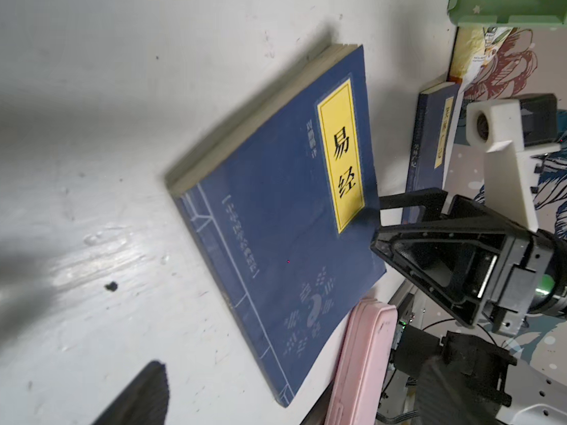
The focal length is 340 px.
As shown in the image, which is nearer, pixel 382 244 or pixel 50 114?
pixel 50 114

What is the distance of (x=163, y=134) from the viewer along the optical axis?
0.117 metres

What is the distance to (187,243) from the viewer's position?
14.0 cm

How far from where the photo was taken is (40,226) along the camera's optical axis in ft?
0.310

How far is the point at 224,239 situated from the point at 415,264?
0.515ft

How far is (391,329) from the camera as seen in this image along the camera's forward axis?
14.66 inches

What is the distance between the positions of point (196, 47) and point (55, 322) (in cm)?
9.2

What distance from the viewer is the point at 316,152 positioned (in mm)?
181

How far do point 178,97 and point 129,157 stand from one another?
0.083 feet

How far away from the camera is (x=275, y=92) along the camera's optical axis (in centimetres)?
16.0

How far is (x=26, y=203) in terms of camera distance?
90 mm

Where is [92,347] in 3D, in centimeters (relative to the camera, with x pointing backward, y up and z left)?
(-11.9, -4.1, 6.3)

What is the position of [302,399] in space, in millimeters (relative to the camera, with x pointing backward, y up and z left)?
(-297, -143, -17)

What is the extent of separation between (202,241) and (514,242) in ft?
0.599

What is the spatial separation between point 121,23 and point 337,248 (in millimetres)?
175

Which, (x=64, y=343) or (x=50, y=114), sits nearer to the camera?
(x=50, y=114)

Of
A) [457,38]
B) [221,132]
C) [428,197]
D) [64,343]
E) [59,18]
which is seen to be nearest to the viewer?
[59,18]

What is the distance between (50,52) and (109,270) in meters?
0.063

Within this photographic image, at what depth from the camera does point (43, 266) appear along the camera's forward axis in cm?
9.8

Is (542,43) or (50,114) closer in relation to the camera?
(50,114)

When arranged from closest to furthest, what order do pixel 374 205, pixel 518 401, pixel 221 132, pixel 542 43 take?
pixel 221 132 < pixel 374 205 < pixel 518 401 < pixel 542 43

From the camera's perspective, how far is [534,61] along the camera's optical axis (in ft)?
1.946

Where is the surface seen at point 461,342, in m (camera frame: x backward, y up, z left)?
(-0.467, -0.160, -0.239)
